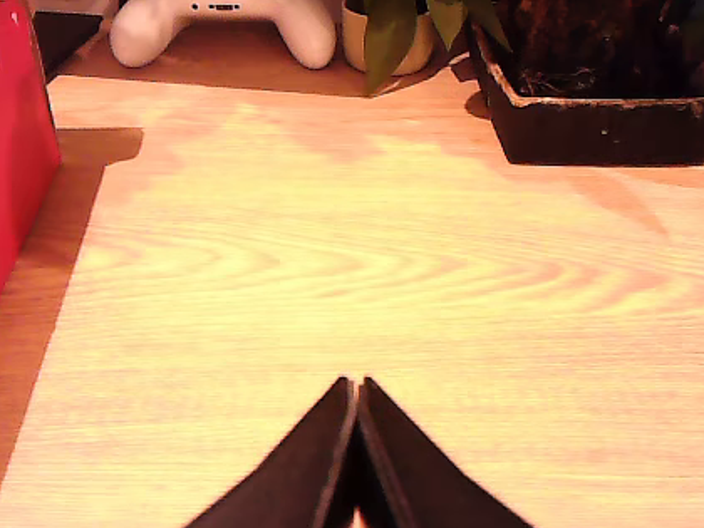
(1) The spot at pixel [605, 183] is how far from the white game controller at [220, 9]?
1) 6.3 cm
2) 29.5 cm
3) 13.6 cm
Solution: 2
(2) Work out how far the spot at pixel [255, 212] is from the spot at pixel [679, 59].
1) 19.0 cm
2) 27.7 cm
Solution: 2
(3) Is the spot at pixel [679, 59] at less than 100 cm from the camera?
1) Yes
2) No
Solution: 1
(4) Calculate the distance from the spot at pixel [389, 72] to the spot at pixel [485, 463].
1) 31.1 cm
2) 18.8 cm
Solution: 1
